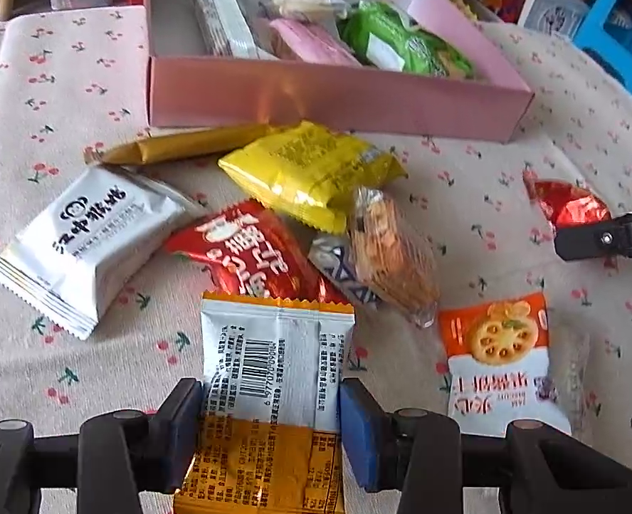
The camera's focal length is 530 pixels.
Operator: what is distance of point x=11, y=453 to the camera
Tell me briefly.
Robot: 7.5 cm or so.
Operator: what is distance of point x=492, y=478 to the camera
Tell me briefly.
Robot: 9.1 cm or so.
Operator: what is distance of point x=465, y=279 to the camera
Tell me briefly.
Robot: 26.0 cm or so.
